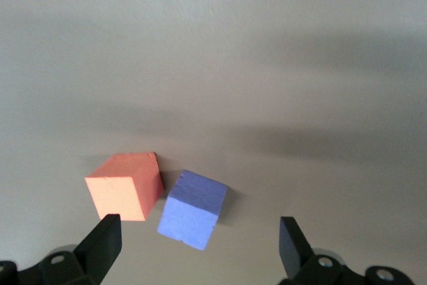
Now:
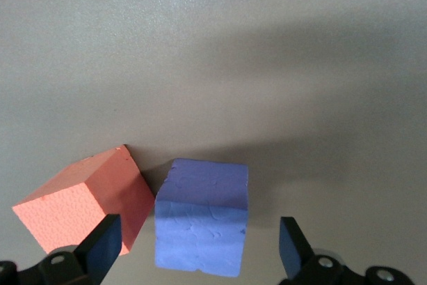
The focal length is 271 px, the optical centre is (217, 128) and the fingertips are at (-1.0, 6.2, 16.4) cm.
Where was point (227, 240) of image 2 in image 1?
[202, 229]
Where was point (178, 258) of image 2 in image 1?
[171, 231]
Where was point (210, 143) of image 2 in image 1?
[207, 166]
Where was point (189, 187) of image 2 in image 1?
[188, 193]
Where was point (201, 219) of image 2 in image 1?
[191, 213]
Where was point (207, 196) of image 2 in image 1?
[197, 201]
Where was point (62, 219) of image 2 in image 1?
[112, 192]
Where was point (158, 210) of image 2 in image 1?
[168, 201]
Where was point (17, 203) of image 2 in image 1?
[88, 176]
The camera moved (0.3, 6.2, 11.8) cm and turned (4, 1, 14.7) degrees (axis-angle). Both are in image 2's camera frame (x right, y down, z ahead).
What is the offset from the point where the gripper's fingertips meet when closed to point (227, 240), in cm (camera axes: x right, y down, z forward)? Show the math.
Match in image 1: (202, 229)
Lens distortion: small
Without the rotation = (202, 229) rotated by (-4, -1, -14.7) degrees = (226, 252)
Disparity in y = 252 - 240 = 12 px
Pixels from centre = 252 - 128 = 124 px
Depth = (focal length * move down - pixels from centre * move ahead) / disparity = (271 * 6.2 - 124 * 11.8) / 12 = (1680.2 - 1463.2) / 12 = 217 / 12 = 18.1 cm
Right of the camera = (x - centre x) * depth / focal length = (227 - 217) * 18.1 / 271 = 0.7 cm
Down from the camera = (y - centre y) * depth / focal length = (240 - 128) * 18.1 / 271 = 7.5 cm
From the fingertips = (right, down, depth) - fingertips = (0.7, 7.5, 18.1) - (-1.0, 6.2, 16.4) = (1.7, 1.3, 1.7) cm
Between the fingers? no
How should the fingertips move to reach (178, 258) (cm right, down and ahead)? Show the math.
Match in image 1: (171, 231)
Lens distortion: small
Without the rotation = (171, 231) rotated by (-4, -1, -14.7) degrees = (196, 263)
Disparity in x = 196 - 178 = 18 px
Pixels from centre = 196 - 217 = -21 px
Depth = (focal length * move right - pixels from centre * move ahead) / disparity = (271 * 0.3 - (-21) * 11.8) / 18 = (81.3 - (-247.8)) / 18 = 329.1 / 18 = 18.3 cm
Right of the camera = (x - centre x) * depth / focal length = (178 - 217) * 18.3 / 271 = -2.6 cm
Down from the camera = (y - centre y) * depth / focal length = (258 - 128) * 18.3 / 271 = 8.8 cm
From the fingertips = (right, down, depth) - fingertips = (-2.6, 8.8, 18.3) - (-1.0, 6.2, 16.4) = (-1.6, 2.6, 1.9) cm
Between the fingers? no
